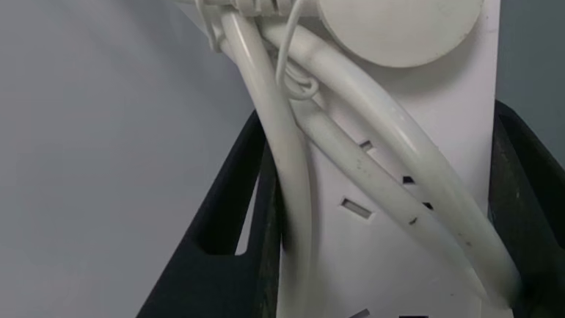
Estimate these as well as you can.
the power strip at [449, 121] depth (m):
0.11
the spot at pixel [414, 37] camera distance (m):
0.09
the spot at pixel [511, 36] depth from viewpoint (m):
0.15
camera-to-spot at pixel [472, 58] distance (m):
0.11
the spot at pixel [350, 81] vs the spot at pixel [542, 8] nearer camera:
spot at pixel [350, 81]
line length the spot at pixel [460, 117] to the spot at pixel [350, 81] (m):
0.03
